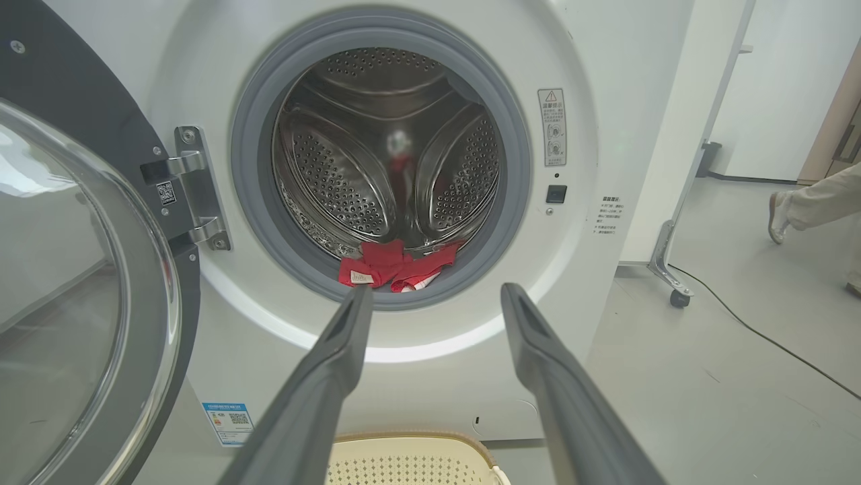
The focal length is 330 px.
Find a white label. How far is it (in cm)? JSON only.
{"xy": [551, 102], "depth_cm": 31.5}
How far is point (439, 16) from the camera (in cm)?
28.6
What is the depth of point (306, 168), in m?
0.411
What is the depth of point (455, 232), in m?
0.412
